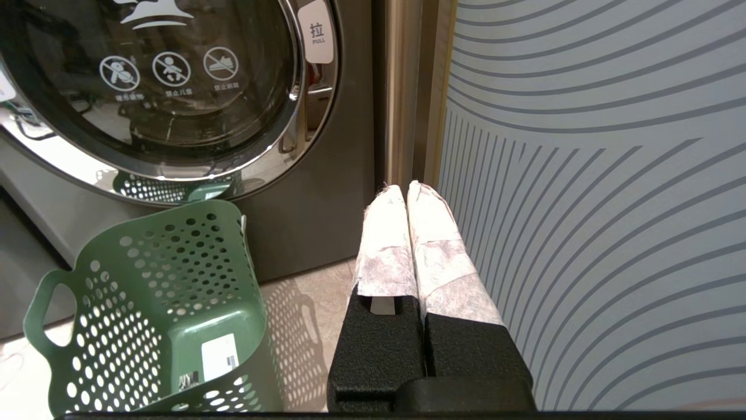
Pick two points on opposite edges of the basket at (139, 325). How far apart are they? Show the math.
Physical size ≈ 43.2 cm
Edge pixels: (33, 346), (262, 302)
Apparent size = √((262 − 33)² + (346 − 302)²) = 233 px
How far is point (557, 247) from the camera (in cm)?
26.3
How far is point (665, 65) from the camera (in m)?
0.17
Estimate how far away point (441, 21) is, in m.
0.32
